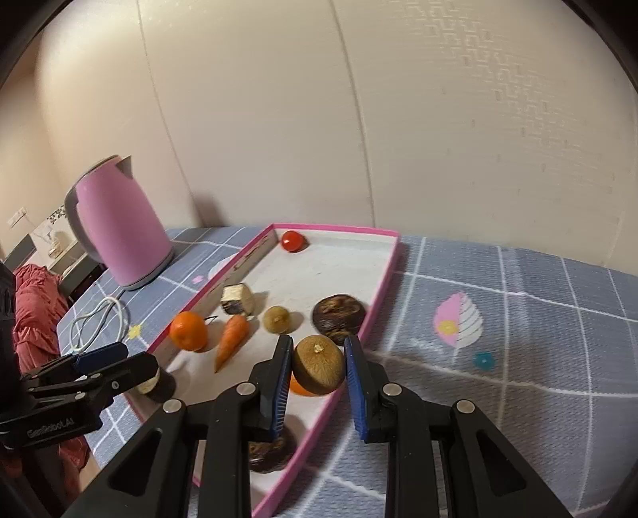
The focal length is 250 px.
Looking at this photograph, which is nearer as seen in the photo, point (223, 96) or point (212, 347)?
point (212, 347)

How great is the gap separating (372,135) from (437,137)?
0.256 feet

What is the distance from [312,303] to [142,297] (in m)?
0.307

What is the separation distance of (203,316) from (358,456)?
0.720ft

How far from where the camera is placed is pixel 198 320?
21.9 cm

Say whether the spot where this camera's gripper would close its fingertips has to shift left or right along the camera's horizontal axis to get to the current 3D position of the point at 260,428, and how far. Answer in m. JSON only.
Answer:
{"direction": "left", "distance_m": 0.018}

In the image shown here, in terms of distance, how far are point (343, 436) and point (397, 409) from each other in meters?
0.103

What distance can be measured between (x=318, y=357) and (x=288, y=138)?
304mm

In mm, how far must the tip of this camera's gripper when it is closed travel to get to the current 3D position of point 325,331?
67

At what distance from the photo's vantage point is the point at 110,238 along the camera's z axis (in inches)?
11.88

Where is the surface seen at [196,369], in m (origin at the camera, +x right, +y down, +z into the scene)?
(-0.118, 0.091, 0.209)

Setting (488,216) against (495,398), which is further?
(488,216)

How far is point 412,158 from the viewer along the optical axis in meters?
0.251

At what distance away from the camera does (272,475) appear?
0.126 metres

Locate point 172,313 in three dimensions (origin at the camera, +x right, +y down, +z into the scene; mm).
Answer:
(-194, 48, 288)

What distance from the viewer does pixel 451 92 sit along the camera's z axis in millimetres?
175

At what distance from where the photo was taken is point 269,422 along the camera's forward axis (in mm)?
66

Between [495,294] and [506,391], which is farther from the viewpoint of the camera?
[495,294]

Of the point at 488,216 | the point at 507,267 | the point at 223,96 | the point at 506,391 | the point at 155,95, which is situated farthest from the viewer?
the point at 155,95

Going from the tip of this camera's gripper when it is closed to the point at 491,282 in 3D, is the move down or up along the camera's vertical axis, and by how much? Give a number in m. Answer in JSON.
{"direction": "up", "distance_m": 0.031}

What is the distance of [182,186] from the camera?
46.0 cm

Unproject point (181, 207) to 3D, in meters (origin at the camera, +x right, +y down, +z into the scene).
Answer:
(-0.326, -0.168, 0.510)

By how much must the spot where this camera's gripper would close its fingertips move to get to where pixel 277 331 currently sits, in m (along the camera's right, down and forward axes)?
(-0.037, 0.013, 0.088)

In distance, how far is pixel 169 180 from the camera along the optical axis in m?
0.465

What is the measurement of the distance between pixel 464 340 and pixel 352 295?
118 millimetres

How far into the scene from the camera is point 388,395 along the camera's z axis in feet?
0.240

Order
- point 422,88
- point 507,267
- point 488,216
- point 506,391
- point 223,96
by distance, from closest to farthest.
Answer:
point 506,391 < point 422,88 < point 507,267 < point 488,216 < point 223,96
